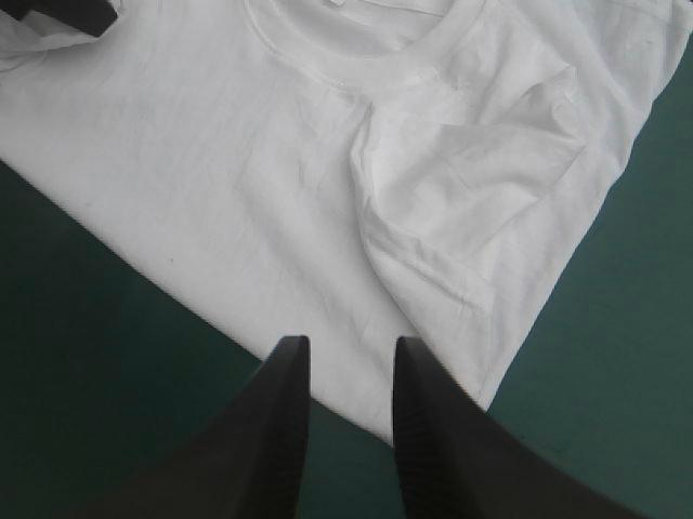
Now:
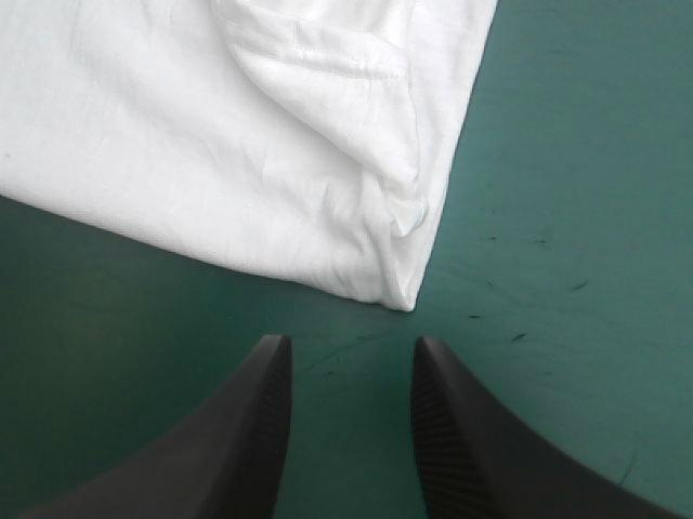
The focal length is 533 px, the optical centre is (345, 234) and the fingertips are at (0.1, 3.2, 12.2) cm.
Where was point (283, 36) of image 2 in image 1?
[405, 245]
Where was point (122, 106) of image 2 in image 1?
[266, 244]
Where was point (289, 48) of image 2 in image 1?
[407, 255]
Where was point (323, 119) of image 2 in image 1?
[421, 323]
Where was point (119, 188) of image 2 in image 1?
[252, 313]
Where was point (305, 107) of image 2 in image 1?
[409, 307]
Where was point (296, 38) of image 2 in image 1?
[414, 250]
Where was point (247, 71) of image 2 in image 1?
[370, 259]
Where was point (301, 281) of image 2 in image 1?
[373, 434]
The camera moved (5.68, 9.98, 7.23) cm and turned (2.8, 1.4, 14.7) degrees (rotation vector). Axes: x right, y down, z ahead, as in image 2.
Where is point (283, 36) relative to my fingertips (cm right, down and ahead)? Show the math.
In image 1: (405, 245)
Lens distortion: small
Without the rotation = (405, 245) rotated by (-2.8, -1.4, -14.7) degrees = (396, 257)
Shift in y = 257 − 36 = 221 px
Pixels from centre = 257 − 234 = 23 px
Depth = (focal length × move down − pixels from centre × move ahead) / shift = (533 × 9.98 − 23 × 7.23) / 221 = (5319.34 − 166.29) / 221 = 5153.05 / 221 = 23.3 cm
Right of the camera = (x − centre x) × depth / focal length = (283 − 345) × 23.3 / 533 = -2.7 cm
Down from the camera = (y − centre y) × depth / focal length = (36 − 234) × 23.3 / 533 = -8.7 cm
From the fingertips = (right, down, depth) − fingertips = (-2.7, -8.7, 23.3) − (0.1, 3.2, 12.2) = (-2.8, -11.9, 11.1) cm
Would closing now pinch that exact spot? no
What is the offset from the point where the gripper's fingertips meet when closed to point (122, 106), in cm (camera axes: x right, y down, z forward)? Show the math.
In image 1: (266, 244)
Lens distortion: small
Without the rotation = (266, 244) rotated by (-2.8, -1.4, -14.7) degrees = (261, 291)
Shift in y = 291 − 106 = 185 px
Pixels from centre = 291 − 234 = 57 px
Depth = (focal length × move down − pixels from centre × move ahead) / shift = (533 × 9.98 − 57 × 7.23) / 185 = (5319.34 − 412.11) / 185 = 4907.23 / 185 = 26.5 cm
Right of the camera ≈ -10.9 cm
Down from the camera ≈ -6.3 cm
From the fingertips = (right, down, depth) − fingertips = (-10.9, -6.3, 26.5) − (0.1, 3.2, 12.2) = (-11.0, -9.5, 14.3) cm
Would closing now pinch that exact spot? no
